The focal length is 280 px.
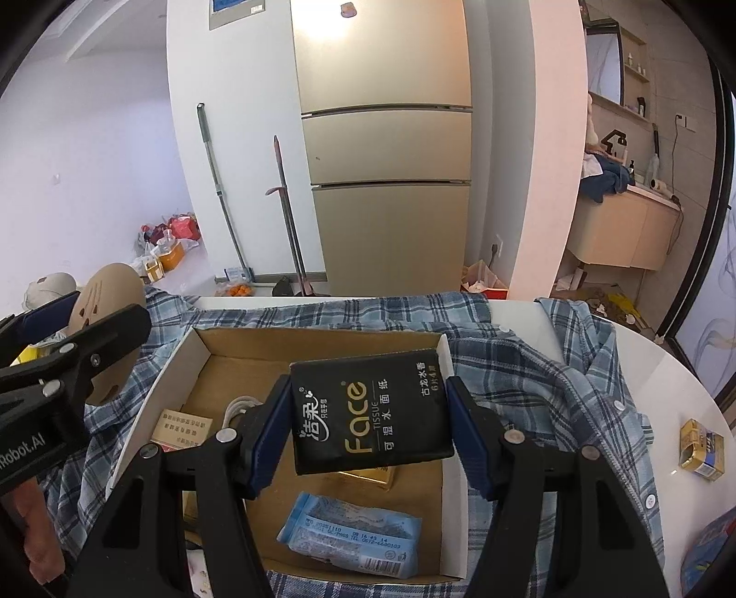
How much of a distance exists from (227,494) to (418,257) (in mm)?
986

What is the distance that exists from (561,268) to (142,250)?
11.494ft

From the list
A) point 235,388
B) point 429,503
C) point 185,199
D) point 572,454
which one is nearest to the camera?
point 572,454

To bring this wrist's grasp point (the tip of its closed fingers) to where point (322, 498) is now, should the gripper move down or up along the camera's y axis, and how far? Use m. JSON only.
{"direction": "down", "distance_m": 0.081}

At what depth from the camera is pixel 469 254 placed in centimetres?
151.9

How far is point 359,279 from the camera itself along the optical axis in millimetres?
1071

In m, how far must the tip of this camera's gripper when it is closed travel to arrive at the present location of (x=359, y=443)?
0.037

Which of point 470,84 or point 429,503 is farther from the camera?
point 470,84

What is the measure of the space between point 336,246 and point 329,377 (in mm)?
920

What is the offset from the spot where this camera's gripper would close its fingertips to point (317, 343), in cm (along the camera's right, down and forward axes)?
(-4.3, -0.5, 10.9)

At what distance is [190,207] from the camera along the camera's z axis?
8.868 feet

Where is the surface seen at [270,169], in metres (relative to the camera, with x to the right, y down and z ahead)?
(-0.499, -0.715, 1.280)

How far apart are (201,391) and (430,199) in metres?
0.833

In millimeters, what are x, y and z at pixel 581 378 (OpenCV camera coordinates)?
(164, 54, 166)

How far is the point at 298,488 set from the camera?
0.165 m

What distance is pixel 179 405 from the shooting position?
0.682 ft

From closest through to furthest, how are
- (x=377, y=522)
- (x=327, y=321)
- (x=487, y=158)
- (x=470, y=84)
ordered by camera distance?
(x=377, y=522) < (x=327, y=321) < (x=470, y=84) < (x=487, y=158)

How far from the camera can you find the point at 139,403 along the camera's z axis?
20.9 cm

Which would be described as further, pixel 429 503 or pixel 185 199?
pixel 185 199

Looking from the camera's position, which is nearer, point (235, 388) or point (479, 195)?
point (235, 388)

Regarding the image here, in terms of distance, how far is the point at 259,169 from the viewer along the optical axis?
128.1 centimetres

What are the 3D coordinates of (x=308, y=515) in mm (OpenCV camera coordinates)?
(-34, 120, 129)

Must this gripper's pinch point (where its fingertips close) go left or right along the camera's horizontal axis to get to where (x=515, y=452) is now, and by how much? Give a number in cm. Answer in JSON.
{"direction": "right", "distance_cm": 4.1}

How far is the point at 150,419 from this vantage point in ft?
0.556

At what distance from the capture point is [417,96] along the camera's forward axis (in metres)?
0.643

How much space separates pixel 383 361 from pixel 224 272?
1.892 metres

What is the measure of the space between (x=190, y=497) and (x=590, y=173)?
1.333 m
